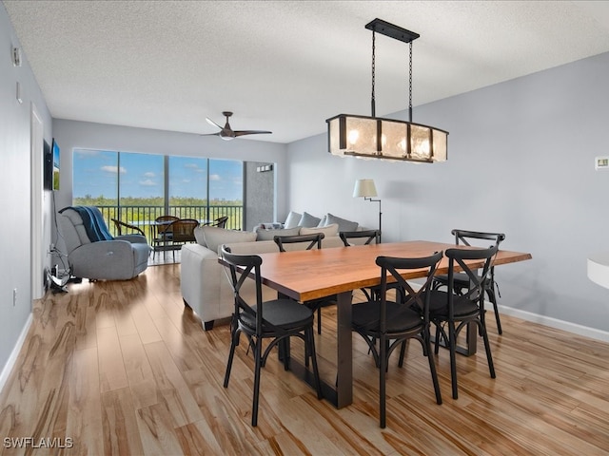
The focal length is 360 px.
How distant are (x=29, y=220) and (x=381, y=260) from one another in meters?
3.24

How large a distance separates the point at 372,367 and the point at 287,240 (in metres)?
1.19

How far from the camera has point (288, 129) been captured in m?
6.20

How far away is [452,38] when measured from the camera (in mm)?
2686

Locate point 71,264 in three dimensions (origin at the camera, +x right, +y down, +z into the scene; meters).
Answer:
(-3.05, 0.48, 4.72)

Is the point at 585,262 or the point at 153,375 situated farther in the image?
the point at 585,262

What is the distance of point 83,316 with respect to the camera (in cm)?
343

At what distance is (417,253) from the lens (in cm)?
280

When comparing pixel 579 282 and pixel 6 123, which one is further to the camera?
pixel 579 282

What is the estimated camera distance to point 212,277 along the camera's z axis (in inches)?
124

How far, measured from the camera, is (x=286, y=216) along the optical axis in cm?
772

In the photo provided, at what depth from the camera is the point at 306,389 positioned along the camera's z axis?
7.11 feet

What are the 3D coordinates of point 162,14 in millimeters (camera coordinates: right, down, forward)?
(-952, -1429, 2404)

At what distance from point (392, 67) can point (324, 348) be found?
256 centimetres

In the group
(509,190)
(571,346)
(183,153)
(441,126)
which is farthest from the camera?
(183,153)

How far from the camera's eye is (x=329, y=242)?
3.80m

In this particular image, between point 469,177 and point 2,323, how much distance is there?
428 centimetres

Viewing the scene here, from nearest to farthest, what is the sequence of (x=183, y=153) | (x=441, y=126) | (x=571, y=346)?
(x=571, y=346)
(x=441, y=126)
(x=183, y=153)

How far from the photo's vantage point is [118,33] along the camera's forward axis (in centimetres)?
269

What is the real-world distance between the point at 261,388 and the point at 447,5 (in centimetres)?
262

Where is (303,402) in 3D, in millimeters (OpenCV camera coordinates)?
(-8, 981, 2020)

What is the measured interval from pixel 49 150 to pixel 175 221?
2209mm
